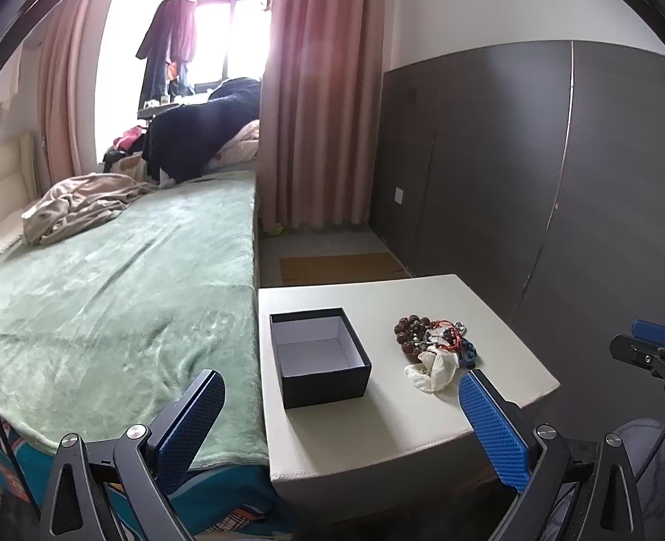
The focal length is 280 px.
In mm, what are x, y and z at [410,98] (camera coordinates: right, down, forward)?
(430, -988, 1344)

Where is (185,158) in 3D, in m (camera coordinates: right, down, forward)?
(-0.875, -0.679, 1.426)

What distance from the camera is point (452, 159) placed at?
3.584ft

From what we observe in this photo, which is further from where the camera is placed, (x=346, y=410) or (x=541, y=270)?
(x=541, y=270)

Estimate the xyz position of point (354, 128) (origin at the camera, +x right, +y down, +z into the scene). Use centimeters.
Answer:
(13.8, -94.3, 169.6)

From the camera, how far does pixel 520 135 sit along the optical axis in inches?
27.78

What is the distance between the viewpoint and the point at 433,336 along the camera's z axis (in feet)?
1.303

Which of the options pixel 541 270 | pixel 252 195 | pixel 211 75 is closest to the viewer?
pixel 541 270

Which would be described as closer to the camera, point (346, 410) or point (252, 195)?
point (346, 410)

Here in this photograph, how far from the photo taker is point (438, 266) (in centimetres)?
127.2

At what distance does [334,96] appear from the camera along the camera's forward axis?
154.2 cm

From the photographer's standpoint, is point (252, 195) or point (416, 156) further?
point (416, 156)

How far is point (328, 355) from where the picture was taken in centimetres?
38.9

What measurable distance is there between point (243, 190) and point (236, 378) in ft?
3.610

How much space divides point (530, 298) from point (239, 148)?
5.933 ft

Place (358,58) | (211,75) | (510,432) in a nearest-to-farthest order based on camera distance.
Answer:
(510,432) < (358,58) < (211,75)

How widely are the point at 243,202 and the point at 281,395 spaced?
37.05 inches

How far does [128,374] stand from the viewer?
1.032ft

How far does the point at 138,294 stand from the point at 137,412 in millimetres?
297

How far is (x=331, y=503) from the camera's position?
0.988 feet

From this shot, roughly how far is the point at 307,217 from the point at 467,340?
1.628m

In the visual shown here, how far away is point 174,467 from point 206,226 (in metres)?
0.875

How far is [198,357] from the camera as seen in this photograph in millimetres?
362
